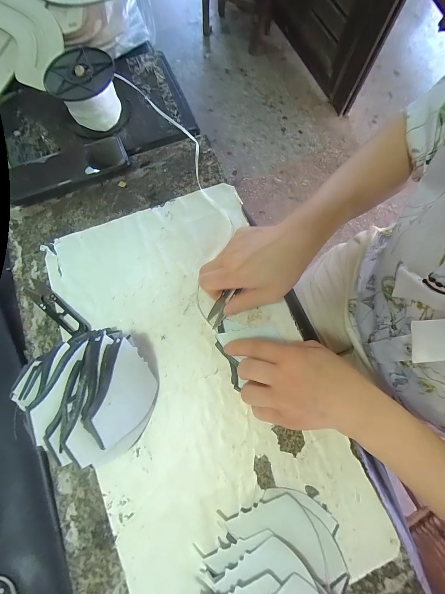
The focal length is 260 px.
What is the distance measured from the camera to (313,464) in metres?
0.268

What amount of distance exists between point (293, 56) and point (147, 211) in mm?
2077

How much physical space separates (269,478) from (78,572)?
0.649 ft

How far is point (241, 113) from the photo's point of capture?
1.469m

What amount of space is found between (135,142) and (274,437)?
0.443m

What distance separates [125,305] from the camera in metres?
0.313

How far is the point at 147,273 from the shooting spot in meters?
0.324

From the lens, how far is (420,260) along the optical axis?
0.216m

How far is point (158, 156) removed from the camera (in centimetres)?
37.4

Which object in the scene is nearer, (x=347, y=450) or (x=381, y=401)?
(x=381, y=401)

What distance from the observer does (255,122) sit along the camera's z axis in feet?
4.703

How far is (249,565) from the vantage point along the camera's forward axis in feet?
0.756

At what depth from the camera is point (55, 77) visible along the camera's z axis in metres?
0.350

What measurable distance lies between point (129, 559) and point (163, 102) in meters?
0.586

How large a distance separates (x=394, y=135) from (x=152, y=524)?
1.587 ft

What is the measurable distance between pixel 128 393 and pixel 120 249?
0.178 meters

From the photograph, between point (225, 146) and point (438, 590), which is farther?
point (225, 146)

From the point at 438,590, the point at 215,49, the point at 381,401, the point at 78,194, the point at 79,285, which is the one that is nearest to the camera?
the point at 381,401

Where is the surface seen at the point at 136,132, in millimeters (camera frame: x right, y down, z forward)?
(-132, -253, 397)

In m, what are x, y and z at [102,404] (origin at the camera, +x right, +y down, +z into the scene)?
(-0.111, 0.099, 0.240)

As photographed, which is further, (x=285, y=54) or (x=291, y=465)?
(x=285, y=54)

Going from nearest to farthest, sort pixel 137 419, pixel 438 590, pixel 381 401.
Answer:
pixel 381 401 < pixel 137 419 < pixel 438 590

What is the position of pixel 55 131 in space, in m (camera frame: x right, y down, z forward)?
(-0.254, -0.252, 0.394)
